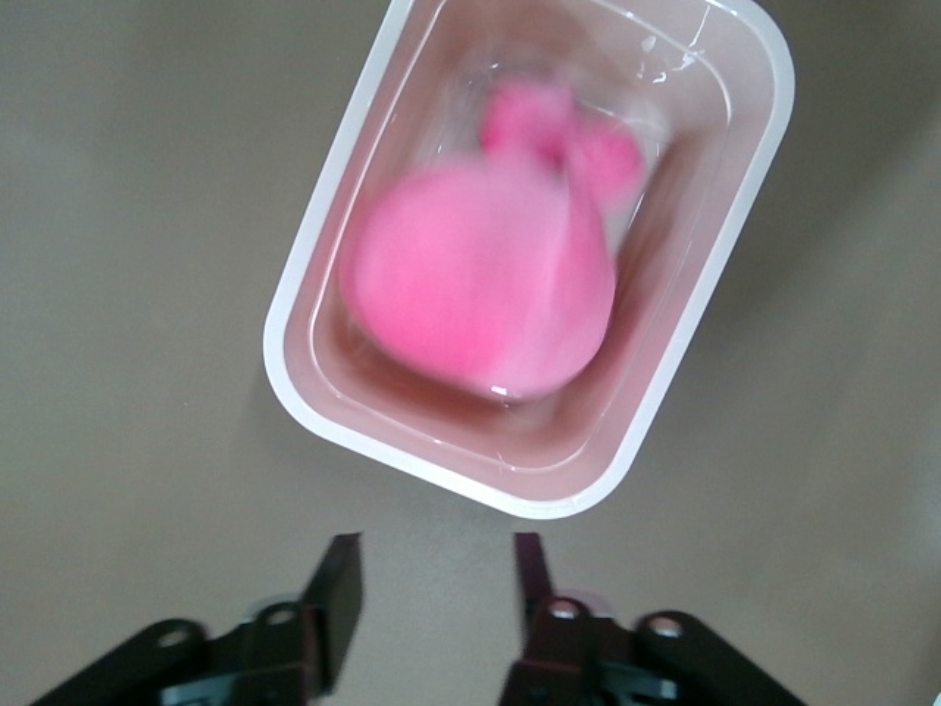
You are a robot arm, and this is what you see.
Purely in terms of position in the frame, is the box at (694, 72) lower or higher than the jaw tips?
higher
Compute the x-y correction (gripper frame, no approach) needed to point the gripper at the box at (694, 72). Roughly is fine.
right by 16 centimetres and up by 22 centimetres
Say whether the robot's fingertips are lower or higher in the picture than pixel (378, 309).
lower
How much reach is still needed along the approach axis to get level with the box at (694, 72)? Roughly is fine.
~24 centimetres
